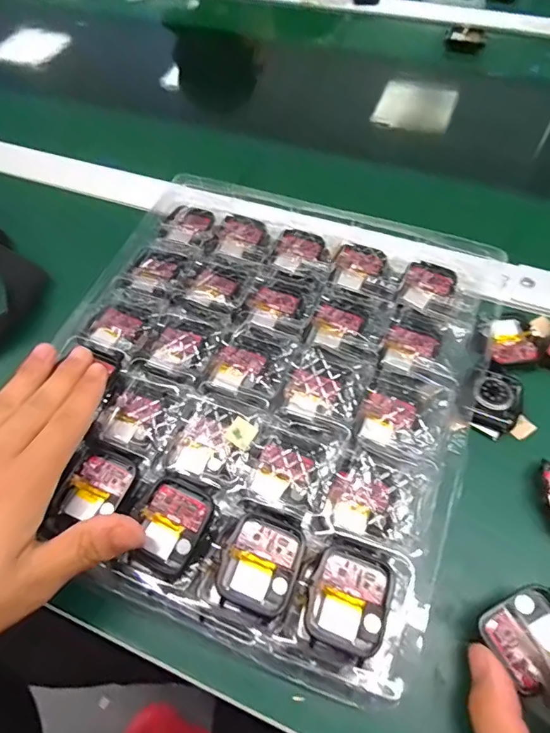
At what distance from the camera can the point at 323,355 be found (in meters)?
0.291

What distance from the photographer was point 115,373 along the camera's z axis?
295mm

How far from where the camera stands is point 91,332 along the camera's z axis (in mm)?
324

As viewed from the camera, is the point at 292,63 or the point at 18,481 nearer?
the point at 18,481

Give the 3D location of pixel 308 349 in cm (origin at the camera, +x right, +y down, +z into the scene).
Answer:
(2.1, -1.1, 29.4)

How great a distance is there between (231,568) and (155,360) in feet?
0.465

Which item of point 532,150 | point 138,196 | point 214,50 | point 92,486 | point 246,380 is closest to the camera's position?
point 92,486

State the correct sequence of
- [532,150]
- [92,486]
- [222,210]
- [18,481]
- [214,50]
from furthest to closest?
[214,50] > [532,150] > [222,210] > [92,486] > [18,481]

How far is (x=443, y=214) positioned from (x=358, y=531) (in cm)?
59.3

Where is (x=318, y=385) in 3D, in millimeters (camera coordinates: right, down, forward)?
(27, 12, 282)

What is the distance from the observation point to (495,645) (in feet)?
0.727

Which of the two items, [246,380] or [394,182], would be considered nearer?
[246,380]

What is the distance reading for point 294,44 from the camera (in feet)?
3.445

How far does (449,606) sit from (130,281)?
11.64 inches

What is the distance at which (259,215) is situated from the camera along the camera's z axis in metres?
0.371

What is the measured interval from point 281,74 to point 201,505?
1.145m

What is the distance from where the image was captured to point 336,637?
0.212m

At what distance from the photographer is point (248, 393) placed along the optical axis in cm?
28.8

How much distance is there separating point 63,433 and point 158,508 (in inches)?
2.60

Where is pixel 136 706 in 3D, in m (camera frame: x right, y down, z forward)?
(-0.248, 0.610, 0.819)

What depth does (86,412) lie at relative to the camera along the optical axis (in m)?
0.264

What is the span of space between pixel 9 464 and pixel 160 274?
175 millimetres
